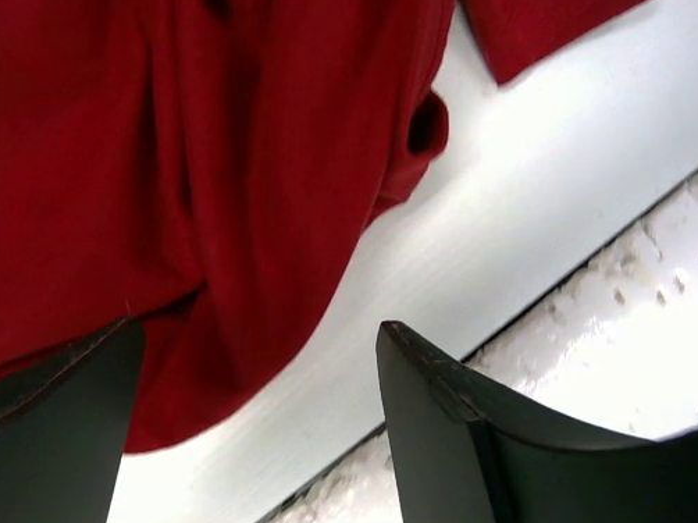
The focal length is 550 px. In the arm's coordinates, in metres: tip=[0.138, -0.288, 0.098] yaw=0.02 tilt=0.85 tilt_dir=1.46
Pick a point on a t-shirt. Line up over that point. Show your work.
T-shirt: at (157, 124)
Spot straight below the gripper: (249, 319)
Offset right in the picture ≈ -0.029 m
Offset up in the picture ≈ 0.061 m
Picture right, in the arm's axes = (cos(yaw), sin(yaw)) = (cos(0.02), sin(0.02)) = (1.000, 0.020)
Picture up, in the arm's axes = (-sin(yaw), cos(yaw)) = (-0.020, 1.000)
Move = offset right × picture right + offset up × picture up = -0.029 × (1.000, 0.020) + 0.061 × (-0.020, 1.000) = (-0.030, 0.060) m
New position = tip + move = (0.138, -0.288) + (-0.030, 0.060) = (0.108, -0.228) m
Distance to move = √((-0.030)² + 0.060²) = 0.067 m
Lined up before the move (within 0.02 m)? 0.067 ≥ 0.02, so no
